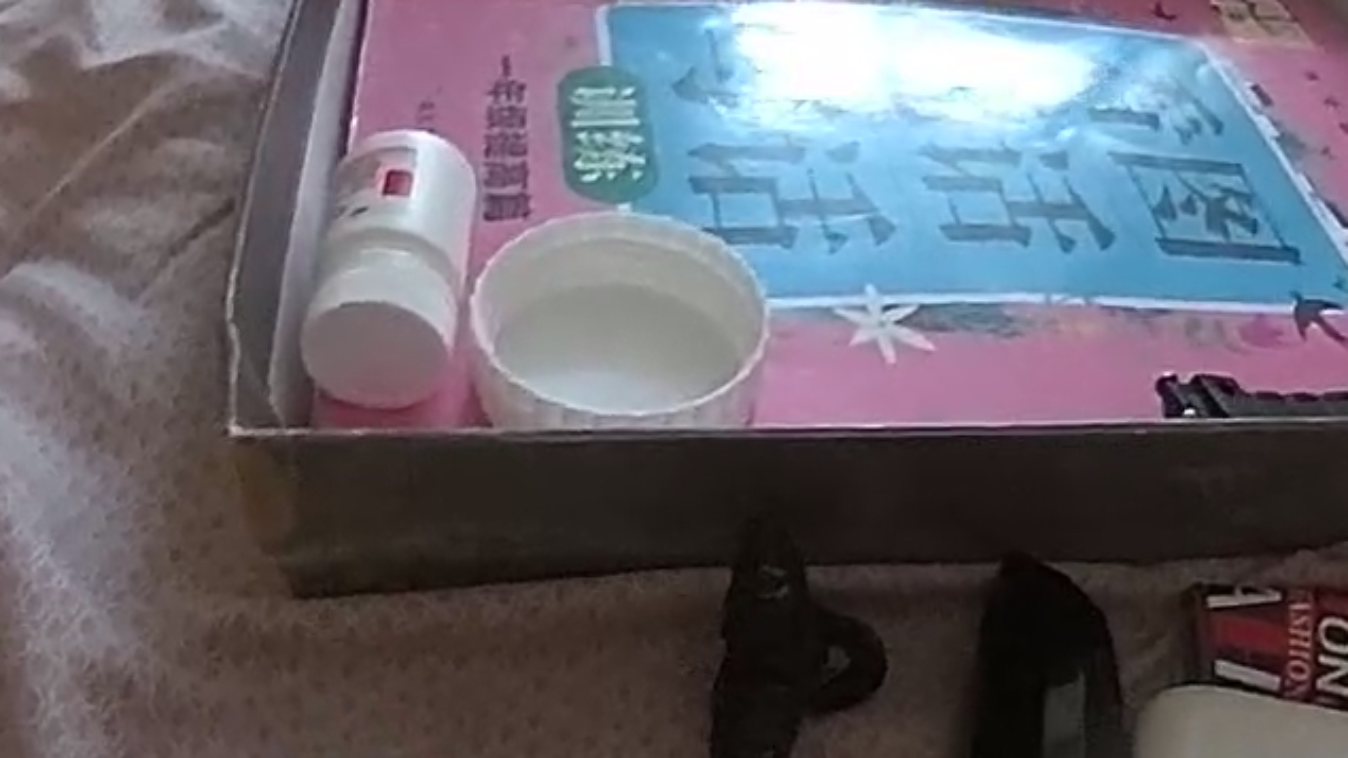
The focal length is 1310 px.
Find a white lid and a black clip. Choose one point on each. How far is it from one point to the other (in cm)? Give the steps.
White lid: pixel (618, 351), depth ≈ 21.3 cm
Black clip: pixel (778, 665), depth ≈ 19.8 cm
Offset across the image ≈ 5.7 cm
Depth offset = 21.3 - 19.8 = 1.5 cm
Straight-line distance = √(offset across the image² + depth offset²) = √(5.7² + 1.5²) = 5.9 cm
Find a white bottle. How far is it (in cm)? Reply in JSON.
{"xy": [385, 272], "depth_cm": 19.6}
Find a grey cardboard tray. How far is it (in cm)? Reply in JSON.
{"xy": [979, 485], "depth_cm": 19.9}
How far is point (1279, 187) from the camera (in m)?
0.301
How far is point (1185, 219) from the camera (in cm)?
28.4
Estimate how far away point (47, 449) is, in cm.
19.8
